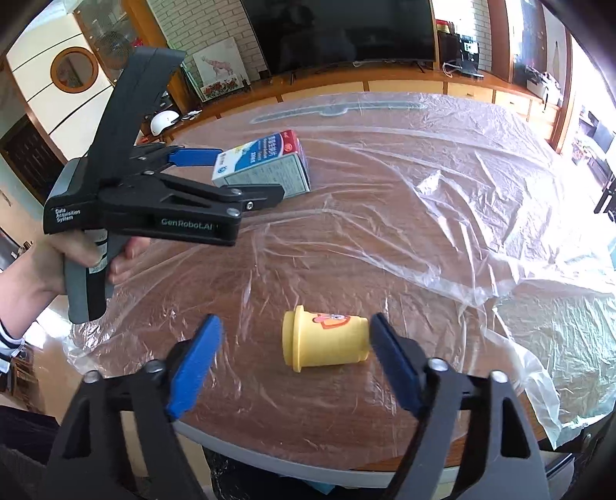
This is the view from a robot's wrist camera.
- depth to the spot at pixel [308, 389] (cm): 12
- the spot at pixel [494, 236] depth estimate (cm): 14
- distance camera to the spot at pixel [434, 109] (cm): 25
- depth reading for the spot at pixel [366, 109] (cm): 27
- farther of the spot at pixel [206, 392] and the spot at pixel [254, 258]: spot at pixel [254, 258]
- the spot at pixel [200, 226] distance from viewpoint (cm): 12
